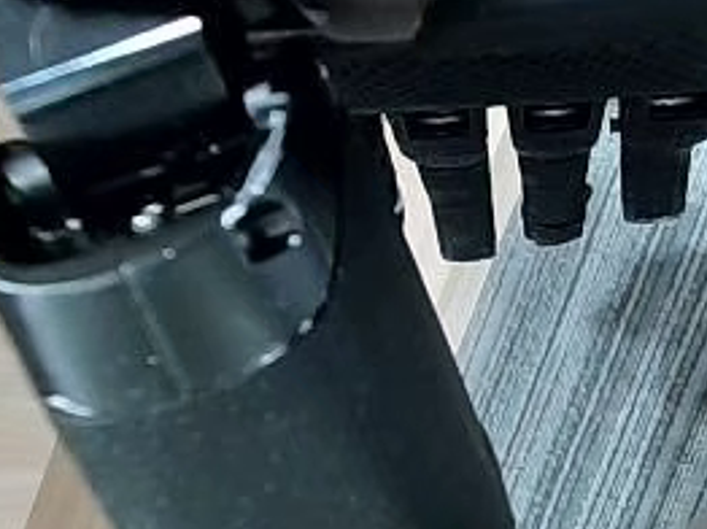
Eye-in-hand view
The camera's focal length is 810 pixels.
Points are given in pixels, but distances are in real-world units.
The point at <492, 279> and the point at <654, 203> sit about 51.4 cm from each other.
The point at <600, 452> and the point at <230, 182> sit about 57.7 cm from each other.
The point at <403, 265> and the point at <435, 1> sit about 2.4 cm from each other.
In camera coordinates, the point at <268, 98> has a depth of 6.0 cm.
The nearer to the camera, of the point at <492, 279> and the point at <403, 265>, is the point at <403, 265>.
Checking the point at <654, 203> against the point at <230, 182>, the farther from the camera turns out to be the point at <654, 203>.
